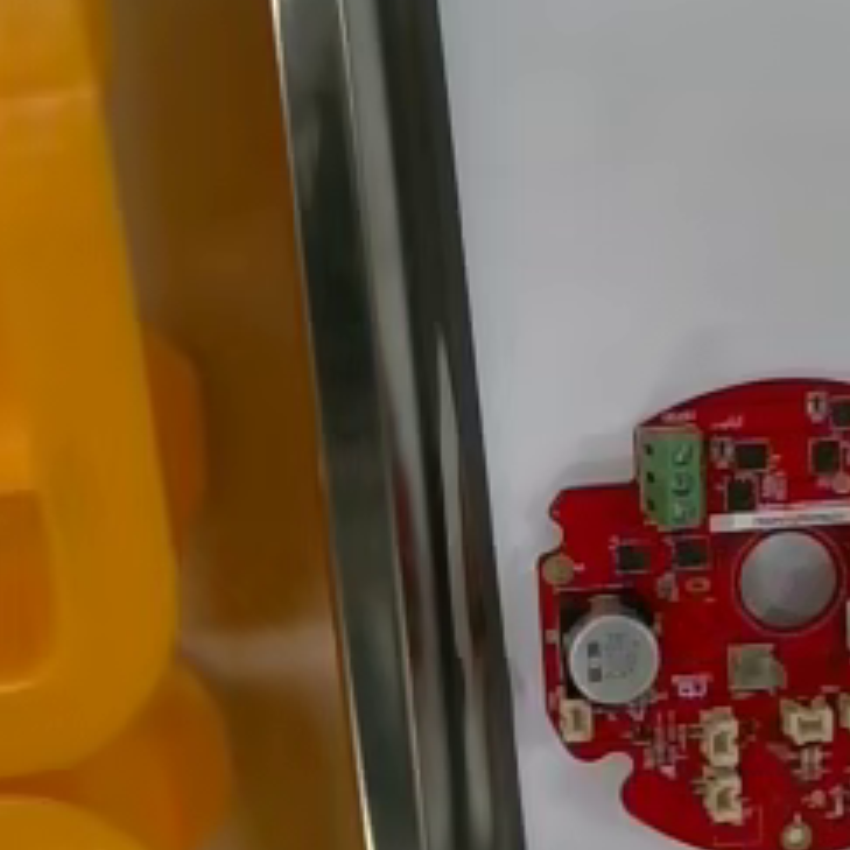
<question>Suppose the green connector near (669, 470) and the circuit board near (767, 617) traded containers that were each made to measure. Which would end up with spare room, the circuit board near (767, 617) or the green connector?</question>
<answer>the green connector</answer>
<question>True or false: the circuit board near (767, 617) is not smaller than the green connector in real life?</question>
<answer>true</answer>
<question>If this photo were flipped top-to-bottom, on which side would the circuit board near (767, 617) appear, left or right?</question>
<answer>right</answer>
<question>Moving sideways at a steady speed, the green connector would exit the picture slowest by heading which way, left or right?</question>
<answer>left</answer>
